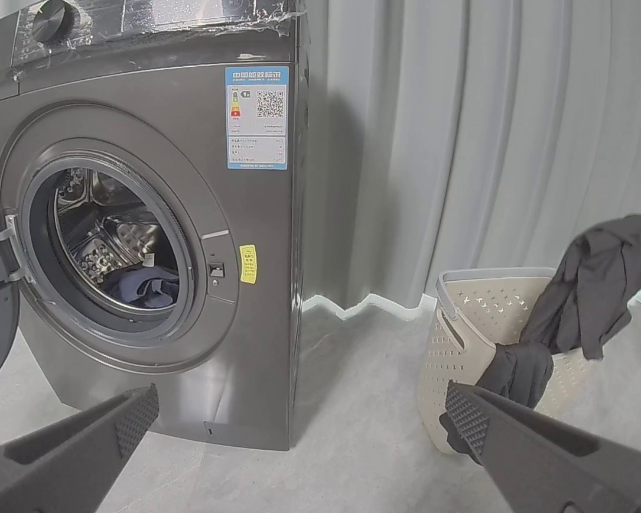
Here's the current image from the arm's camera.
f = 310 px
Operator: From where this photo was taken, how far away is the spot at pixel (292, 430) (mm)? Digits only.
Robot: 604
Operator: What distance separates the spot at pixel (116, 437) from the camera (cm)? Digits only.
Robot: 7.1
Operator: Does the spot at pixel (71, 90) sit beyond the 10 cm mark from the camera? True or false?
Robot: true
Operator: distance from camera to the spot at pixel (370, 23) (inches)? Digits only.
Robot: 26.3
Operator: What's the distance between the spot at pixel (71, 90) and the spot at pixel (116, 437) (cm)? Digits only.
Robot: 40.9
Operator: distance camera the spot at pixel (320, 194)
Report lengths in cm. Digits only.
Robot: 91.4
